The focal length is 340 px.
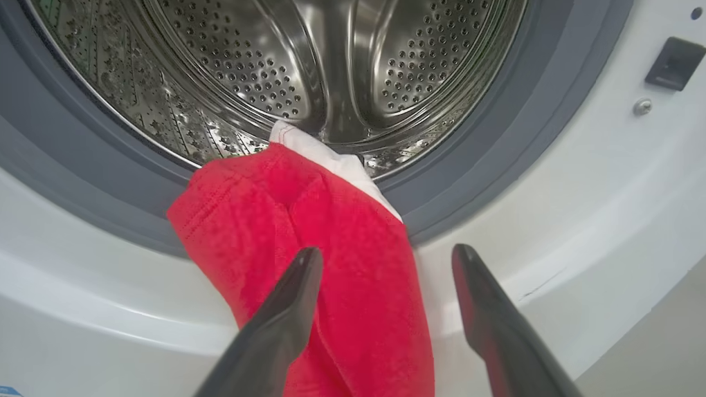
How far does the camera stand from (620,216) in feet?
0.606

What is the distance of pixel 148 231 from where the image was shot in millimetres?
227

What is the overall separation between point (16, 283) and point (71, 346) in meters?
0.062

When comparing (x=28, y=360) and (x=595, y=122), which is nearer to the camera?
(x=595, y=122)

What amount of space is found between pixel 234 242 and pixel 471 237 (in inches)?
6.07

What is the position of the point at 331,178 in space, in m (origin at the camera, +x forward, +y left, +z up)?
(0.233, 0.014, 0.014)

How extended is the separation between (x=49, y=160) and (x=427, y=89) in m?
0.476

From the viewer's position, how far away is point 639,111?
0.517ft

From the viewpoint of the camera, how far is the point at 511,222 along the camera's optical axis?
0.674 ft

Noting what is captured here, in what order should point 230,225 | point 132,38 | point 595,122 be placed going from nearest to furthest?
point 595,122, point 230,225, point 132,38

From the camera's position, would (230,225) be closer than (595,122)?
No

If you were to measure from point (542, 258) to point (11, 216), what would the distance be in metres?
0.338

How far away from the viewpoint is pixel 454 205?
0.216 meters

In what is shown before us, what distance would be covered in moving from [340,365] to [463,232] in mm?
119

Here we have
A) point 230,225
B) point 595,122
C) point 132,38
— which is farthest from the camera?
point 132,38

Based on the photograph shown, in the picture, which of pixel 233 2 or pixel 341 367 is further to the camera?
pixel 233 2

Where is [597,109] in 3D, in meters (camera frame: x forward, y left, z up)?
(0.163, -0.126, 0.046)

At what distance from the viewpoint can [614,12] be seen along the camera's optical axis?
0.139 meters

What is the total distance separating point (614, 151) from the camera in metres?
0.170

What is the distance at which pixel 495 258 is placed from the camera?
223mm

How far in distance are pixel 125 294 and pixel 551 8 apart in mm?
330

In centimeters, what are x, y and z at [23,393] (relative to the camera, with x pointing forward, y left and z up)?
(29.5, 29.5, -17.4)

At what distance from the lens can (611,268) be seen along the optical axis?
0.202 metres
